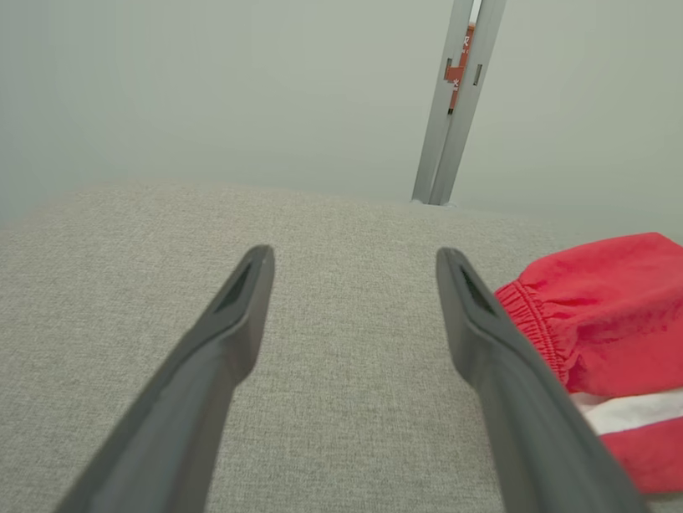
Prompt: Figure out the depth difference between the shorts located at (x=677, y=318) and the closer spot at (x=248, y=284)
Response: 14.9 cm

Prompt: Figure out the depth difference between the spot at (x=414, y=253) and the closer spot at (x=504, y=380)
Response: 30.1 cm

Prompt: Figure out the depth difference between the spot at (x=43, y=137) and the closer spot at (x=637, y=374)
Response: 52.7 cm

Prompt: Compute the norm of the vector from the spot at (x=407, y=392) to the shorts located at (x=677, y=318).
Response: 16.6 cm

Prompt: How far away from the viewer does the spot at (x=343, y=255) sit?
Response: 35.3 cm

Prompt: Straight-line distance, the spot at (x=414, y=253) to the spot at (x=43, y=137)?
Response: 75.9 cm

